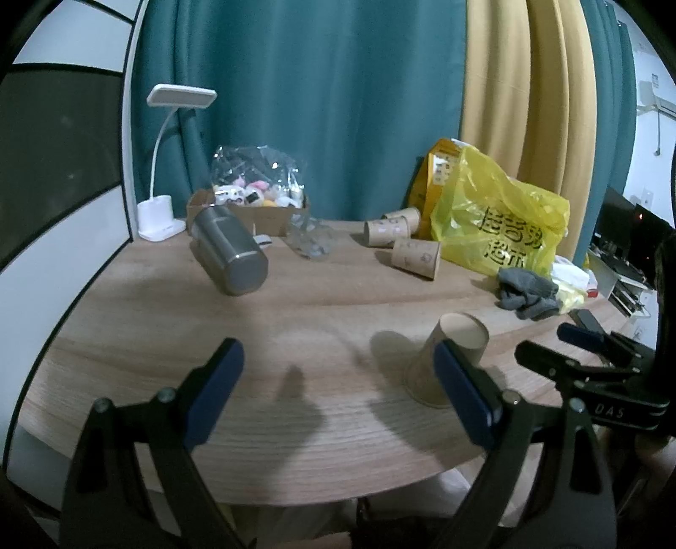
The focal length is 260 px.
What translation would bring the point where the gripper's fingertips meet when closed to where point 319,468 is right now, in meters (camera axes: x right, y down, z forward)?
(-0.014, 0.123, 0.036)

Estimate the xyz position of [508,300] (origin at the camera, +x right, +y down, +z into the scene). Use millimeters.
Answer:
(305, 46, 388)

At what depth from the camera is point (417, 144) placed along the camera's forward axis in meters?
0.577

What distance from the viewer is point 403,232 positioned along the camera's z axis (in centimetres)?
51.7

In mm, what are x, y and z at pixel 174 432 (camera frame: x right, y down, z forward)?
(-49, 47, 55)

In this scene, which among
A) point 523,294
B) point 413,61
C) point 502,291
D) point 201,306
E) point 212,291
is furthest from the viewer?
point 413,61

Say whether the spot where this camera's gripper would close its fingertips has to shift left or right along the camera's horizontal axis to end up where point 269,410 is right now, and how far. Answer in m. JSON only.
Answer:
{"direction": "left", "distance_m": 0.062}

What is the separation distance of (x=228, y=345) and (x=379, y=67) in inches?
25.76

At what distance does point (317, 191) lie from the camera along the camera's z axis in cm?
64.4

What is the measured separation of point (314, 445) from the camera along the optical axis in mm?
186

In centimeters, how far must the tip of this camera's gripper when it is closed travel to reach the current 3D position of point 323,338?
17.8

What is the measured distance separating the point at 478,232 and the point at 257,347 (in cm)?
48.7

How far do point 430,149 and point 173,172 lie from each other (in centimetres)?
60.6

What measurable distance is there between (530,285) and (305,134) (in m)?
0.585

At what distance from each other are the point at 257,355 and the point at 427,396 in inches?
7.26

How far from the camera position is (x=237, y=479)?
0.145 meters

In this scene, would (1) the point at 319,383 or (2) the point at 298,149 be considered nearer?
(1) the point at 319,383

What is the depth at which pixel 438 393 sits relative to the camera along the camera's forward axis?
221 mm

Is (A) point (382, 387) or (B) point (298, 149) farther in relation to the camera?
(B) point (298, 149)

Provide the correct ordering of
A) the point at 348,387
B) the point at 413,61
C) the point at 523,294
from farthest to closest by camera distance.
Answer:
the point at 413,61
the point at 523,294
the point at 348,387

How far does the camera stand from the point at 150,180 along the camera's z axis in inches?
18.10

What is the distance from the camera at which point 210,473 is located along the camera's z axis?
0.467 feet

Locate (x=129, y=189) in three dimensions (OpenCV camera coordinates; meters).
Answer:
(-0.454, -0.185, 0.409)

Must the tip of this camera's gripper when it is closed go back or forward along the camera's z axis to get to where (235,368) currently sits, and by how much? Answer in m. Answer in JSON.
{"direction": "back", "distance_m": 0.027}

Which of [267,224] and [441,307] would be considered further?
[267,224]

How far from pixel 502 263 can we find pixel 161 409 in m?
0.585

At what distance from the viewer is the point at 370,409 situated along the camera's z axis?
225 millimetres
